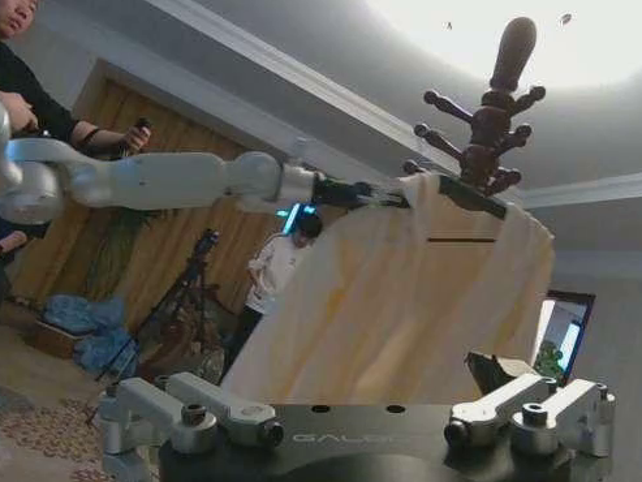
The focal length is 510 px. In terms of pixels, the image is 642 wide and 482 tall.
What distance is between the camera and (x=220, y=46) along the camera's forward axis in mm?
3673

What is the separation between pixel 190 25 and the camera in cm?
353.2

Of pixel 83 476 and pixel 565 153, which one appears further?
pixel 565 153

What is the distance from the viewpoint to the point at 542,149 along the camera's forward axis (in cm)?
348.7

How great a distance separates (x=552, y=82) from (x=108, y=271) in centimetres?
386.5

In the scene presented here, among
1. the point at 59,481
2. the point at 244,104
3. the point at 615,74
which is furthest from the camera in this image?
the point at 244,104

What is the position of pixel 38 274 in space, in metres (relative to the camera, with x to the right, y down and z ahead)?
(-2.540, 0.298, 4.549)

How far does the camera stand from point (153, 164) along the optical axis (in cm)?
79.8

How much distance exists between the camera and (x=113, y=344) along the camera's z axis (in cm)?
378.0

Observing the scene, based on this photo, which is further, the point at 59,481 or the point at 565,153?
the point at 565,153

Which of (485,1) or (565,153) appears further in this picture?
(565,153)

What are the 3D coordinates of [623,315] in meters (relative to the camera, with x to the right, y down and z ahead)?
(2.522, 0.625, 4.215)

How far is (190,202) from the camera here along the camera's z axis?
84.3cm

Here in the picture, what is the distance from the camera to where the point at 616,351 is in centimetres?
413.2

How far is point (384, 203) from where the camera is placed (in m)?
0.93

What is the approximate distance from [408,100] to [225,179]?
2986 millimetres

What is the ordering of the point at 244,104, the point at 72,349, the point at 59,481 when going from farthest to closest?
the point at 244,104, the point at 72,349, the point at 59,481

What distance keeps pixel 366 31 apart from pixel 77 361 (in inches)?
117.97

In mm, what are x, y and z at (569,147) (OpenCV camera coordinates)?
(1632, -612, 3325)

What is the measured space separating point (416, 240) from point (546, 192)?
139.89 inches

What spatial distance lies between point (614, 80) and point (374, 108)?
1763mm

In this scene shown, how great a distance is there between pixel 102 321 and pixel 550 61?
3503 millimetres

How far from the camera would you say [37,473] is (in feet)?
6.55
